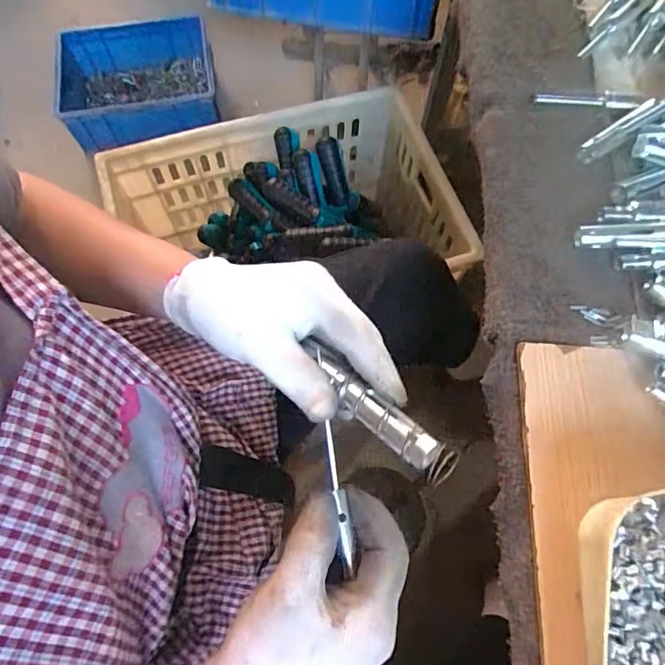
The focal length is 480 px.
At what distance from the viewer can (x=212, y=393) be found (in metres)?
0.423

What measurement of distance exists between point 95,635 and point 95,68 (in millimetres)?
1293

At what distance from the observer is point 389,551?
0.869ft

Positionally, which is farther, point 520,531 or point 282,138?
point 282,138

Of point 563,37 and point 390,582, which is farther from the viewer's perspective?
point 563,37

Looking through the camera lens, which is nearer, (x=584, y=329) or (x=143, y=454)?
(x=143, y=454)

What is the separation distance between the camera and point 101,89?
1.170 meters

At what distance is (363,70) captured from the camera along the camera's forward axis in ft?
3.933

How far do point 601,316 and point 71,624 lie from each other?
1.226 feet

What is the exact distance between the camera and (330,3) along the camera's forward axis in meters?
0.792

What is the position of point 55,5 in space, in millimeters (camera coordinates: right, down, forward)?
(-855, -1007, 1478)

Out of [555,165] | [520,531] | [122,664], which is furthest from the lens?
[555,165]

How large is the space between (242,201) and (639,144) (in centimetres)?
57.7

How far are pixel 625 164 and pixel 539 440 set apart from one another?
24.6 cm

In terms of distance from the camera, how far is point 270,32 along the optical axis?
1.186 m

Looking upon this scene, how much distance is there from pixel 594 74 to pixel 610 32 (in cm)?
5.0

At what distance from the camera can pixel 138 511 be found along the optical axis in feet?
0.855

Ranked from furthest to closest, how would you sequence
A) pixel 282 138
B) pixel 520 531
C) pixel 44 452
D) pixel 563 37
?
pixel 282 138
pixel 563 37
pixel 520 531
pixel 44 452

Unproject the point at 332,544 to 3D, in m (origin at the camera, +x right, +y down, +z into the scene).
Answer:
(0.000, 0.114, 0.258)

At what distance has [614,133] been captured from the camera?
404 mm

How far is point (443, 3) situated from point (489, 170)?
0.510 metres

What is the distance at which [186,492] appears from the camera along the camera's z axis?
12.02 inches

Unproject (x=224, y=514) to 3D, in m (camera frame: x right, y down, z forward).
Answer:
(-0.085, 0.144, 0.378)
